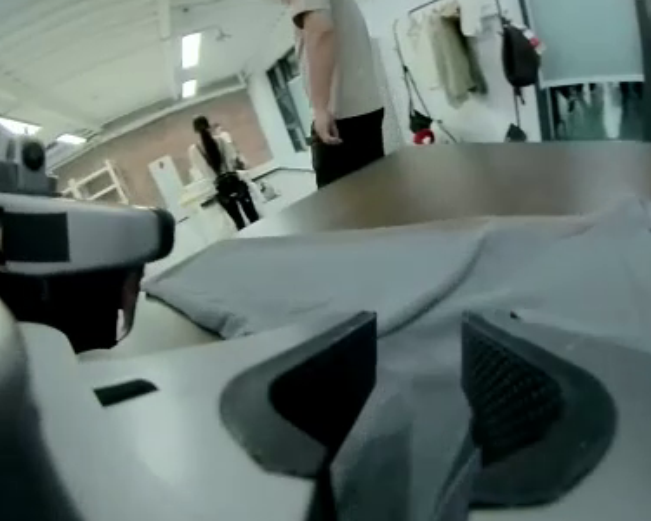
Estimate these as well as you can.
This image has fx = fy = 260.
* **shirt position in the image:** x=639, y=276
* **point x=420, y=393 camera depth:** 13.4 centimetres.
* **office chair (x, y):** Office chair not visible.
